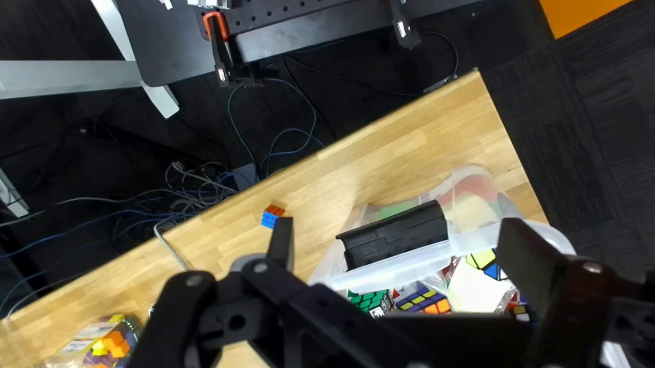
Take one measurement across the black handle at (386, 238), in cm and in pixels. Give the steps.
Actual span ~ 11.3 cm
Endpoints: (344, 253), (444, 218)
Span in the image = sqrt((444 - 344)**2 + (253 - 218)**2) = 106 px
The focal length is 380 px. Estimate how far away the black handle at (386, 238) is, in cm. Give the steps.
Depth = focal length * actual span / span in the image = 380 * 11.3 / 106 = 40.5 cm
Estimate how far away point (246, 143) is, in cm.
151.2
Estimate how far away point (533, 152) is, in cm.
127.2
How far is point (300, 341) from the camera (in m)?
0.10
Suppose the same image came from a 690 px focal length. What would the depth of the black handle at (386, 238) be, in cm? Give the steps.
Depth = focal length * actual span / span in the image = 690 * 11.3 / 106 = 73.6 cm
